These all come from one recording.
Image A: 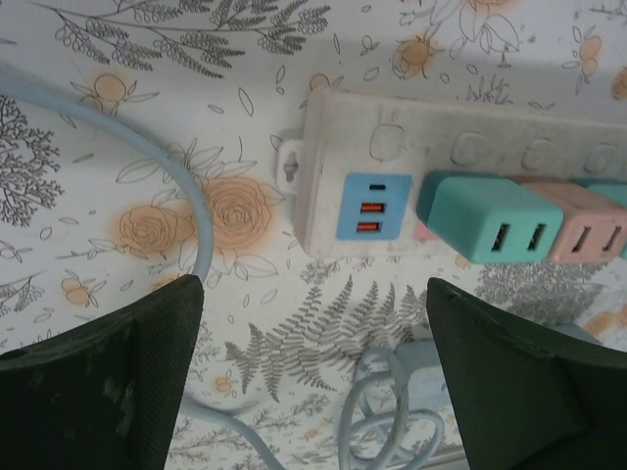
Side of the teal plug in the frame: right.
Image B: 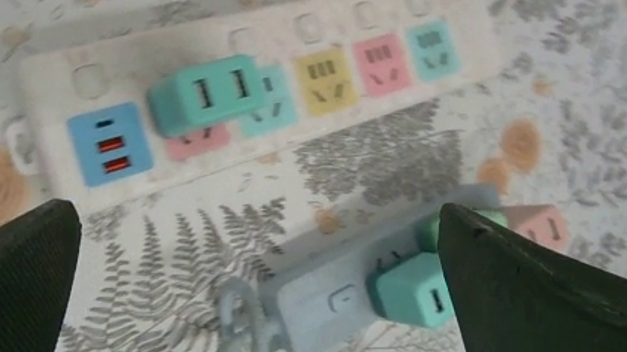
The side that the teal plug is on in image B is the left.
